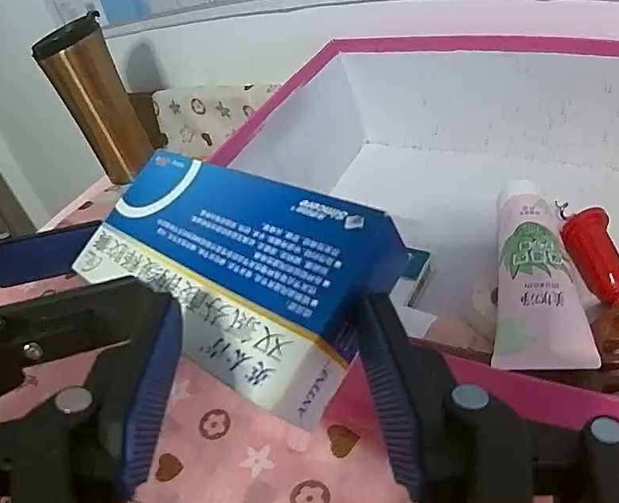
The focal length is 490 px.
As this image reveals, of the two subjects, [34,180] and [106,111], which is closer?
[106,111]

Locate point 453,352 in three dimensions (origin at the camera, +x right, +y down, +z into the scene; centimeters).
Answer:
(7.2, 5.2, 23.4)

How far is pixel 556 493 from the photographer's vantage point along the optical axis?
71 millimetres

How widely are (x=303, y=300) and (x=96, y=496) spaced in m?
0.070

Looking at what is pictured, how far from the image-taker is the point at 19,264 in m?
0.169

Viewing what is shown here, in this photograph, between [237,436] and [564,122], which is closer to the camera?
[237,436]

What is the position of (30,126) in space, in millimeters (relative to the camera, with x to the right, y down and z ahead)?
(-681, -289, 1021)

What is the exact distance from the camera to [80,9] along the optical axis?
1.931 feet

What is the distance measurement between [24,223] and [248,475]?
57.22 inches

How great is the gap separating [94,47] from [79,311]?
428 millimetres

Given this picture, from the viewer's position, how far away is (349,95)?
0.401 m

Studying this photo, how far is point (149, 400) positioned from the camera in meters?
0.087

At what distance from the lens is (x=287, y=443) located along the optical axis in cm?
26.1

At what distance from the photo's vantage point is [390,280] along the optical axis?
0.134 metres

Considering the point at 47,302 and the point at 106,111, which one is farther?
the point at 106,111

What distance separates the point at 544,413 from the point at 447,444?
94 mm

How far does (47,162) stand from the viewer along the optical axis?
111.6cm

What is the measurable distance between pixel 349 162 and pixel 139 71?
0.377m

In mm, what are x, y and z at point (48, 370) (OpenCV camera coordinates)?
(-204, 102, 342)

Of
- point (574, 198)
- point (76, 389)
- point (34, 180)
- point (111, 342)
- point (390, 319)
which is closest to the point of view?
point (76, 389)

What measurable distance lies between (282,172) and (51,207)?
4.107 feet

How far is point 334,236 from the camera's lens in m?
0.128

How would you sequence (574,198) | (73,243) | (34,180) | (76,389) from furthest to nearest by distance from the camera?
(34,180) > (574,198) > (73,243) > (76,389)
